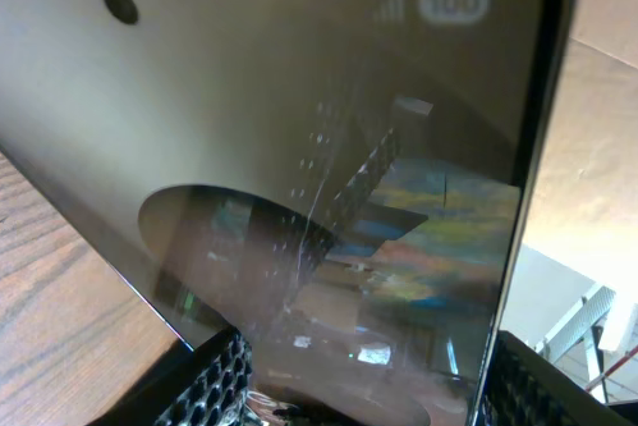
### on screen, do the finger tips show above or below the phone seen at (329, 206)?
below

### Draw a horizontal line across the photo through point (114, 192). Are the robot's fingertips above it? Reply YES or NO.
NO

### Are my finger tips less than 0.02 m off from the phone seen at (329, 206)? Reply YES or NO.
NO

